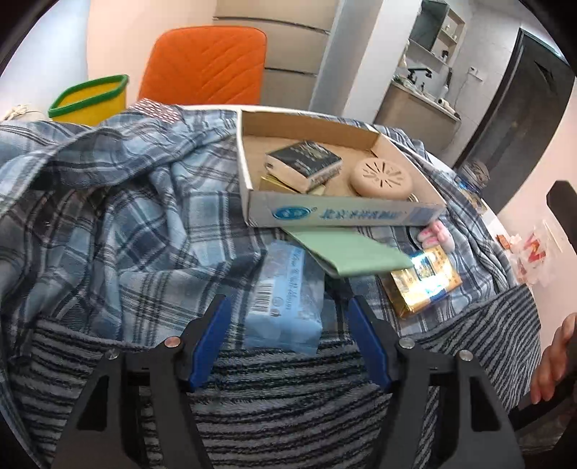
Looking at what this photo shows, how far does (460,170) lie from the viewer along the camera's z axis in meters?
1.737

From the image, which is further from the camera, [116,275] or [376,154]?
[376,154]

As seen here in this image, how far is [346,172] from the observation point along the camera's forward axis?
0.280 meters

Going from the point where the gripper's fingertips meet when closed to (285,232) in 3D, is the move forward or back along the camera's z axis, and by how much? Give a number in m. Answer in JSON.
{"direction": "forward", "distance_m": 0.057}

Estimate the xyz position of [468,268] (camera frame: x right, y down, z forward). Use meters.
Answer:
(0.245, 0.037, 0.224)

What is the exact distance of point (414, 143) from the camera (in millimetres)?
423

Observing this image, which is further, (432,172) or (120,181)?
(432,172)

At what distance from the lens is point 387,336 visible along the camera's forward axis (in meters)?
0.078

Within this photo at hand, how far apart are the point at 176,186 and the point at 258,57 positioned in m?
0.467

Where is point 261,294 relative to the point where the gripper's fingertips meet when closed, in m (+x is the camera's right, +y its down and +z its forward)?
(-0.014, -0.006, -0.012)

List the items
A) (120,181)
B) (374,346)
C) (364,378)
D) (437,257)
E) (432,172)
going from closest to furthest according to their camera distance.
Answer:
(374,346) < (364,378) < (120,181) < (437,257) < (432,172)

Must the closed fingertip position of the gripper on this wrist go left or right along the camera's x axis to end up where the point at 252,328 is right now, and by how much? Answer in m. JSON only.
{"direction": "left", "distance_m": 0.018}

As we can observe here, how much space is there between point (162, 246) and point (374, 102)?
1389 mm

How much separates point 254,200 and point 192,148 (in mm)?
145

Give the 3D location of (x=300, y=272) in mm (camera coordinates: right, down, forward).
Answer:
(8, 19, 135)

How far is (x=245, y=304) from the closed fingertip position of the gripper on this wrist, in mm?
38

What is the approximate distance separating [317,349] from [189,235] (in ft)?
0.436

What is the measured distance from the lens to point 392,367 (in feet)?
0.207

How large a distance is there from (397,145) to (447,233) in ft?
0.737

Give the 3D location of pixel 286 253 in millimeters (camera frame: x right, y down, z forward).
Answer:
(0, 8, 144)

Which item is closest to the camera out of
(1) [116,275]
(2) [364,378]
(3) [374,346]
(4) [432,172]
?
(3) [374,346]

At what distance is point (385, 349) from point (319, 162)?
162 millimetres

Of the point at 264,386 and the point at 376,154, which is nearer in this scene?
the point at 264,386

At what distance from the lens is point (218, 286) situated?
148mm

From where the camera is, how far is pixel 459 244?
9.95 inches

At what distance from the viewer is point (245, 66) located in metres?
0.424

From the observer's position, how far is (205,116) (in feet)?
0.988
